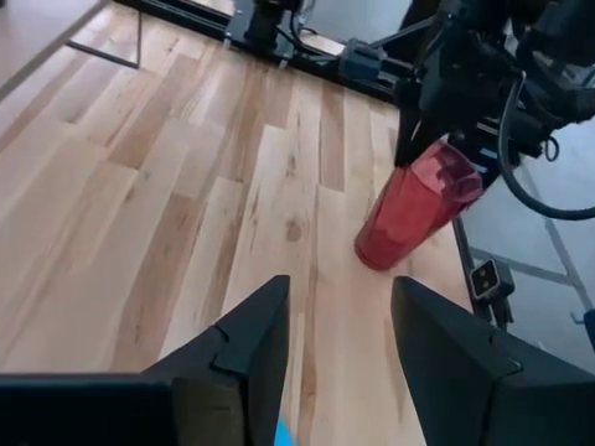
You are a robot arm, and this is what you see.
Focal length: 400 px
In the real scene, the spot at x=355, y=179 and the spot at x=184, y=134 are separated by 25 cm, point to point.
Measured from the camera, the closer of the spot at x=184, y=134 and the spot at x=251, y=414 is the spot at x=251, y=414.
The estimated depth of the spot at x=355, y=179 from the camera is 61 cm.
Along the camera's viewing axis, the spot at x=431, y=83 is 34 cm out.
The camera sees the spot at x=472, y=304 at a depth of 52 cm.
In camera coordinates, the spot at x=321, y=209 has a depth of 54 cm.
